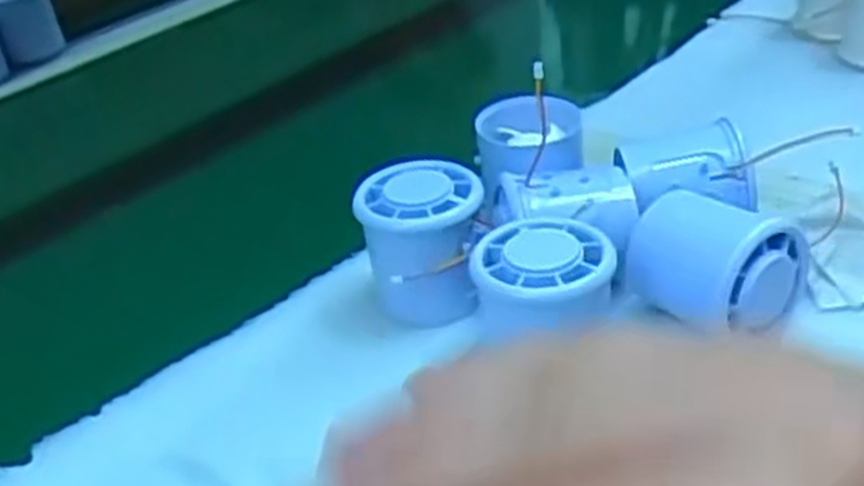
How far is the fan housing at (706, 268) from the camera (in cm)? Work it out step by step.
Edge pixels: (629, 237), (801, 289)
Real size ≈ 7.5 cm
Apparent size = √((801 - 629)² + (289 - 237)²) = 180 px
Focal length ≈ 1010 px
Distance = focal length · real size / apparent size = 1010 · 7.5 / 180 = 42.1 cm
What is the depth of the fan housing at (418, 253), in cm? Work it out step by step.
Edge pixels: (421, 158), (421, 326)
Real size ≈ 7.6 cm
Apparent size = 326 - 158 = 168 px
Distance = focal length · real size / apparent size = 1010 · 7.6 / 168 = 45.7 cm
